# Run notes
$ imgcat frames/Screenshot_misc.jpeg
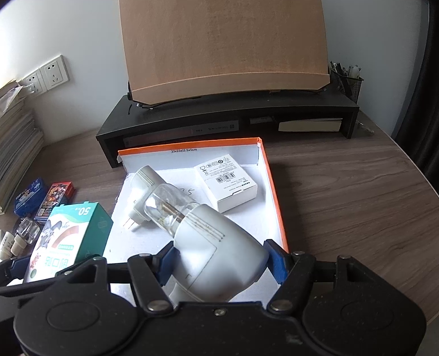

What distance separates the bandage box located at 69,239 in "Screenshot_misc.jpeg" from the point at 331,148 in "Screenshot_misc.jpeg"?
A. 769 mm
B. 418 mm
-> B. 418 mm
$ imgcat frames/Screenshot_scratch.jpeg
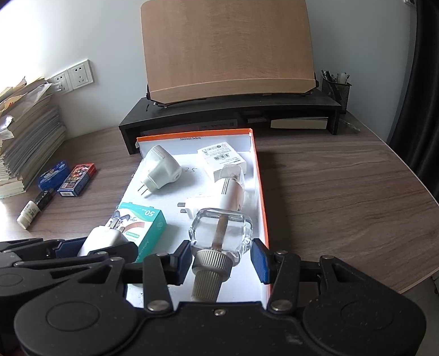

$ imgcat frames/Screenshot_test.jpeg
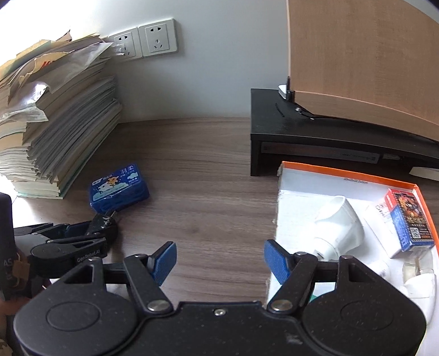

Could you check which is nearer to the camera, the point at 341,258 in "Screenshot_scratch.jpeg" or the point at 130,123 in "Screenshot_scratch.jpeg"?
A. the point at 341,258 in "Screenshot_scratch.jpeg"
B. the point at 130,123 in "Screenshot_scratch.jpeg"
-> A. the point at 341,258 in "Screenshot_scratch.jpeg"
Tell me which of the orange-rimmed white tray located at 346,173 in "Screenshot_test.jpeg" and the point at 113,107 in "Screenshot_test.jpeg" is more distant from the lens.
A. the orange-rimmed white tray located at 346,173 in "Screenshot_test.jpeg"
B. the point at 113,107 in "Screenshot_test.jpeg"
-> B. the point at 113,107 in "Screenshot_test.jpeg"
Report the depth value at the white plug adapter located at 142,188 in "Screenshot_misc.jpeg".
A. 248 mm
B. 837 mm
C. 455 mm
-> A. 248 mm
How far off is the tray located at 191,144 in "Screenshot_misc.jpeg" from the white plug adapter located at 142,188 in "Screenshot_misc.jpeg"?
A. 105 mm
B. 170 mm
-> A. 105 mm
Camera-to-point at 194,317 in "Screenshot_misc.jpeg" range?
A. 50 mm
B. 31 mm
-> A. 50 mm
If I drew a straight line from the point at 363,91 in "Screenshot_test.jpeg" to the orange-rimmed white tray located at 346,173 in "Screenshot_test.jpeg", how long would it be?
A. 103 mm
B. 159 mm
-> B. 159 mm
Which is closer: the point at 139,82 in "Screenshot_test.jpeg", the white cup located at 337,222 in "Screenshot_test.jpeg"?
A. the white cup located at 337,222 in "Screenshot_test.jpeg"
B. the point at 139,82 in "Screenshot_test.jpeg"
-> A. the white cup located at 337,222 in "Screenshot_test.jpeg"
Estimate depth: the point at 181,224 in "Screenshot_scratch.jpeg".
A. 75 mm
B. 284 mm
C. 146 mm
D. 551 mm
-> B. 284 mm
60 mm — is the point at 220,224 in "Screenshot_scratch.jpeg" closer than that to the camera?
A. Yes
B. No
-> B. No
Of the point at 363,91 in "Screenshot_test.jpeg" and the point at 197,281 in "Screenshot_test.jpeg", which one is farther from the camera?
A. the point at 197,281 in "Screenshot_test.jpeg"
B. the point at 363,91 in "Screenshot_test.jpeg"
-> B. the point at 363,91 in "Screenshot_test.jpeg"
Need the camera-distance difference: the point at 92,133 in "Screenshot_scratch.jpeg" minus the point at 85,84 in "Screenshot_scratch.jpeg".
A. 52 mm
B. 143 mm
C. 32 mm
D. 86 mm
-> D. 86 mm
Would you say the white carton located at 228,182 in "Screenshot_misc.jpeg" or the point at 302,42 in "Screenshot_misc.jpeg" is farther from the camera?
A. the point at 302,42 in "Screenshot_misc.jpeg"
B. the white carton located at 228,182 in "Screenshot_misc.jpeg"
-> A. the point at 302,42 in "Screenshot_misc.jpeg"
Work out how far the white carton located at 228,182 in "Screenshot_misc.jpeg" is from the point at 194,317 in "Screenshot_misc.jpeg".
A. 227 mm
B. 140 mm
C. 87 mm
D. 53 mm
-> A. 227 mm
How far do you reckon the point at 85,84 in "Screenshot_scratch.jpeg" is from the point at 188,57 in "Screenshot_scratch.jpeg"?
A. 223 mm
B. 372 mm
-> B. 372 mm
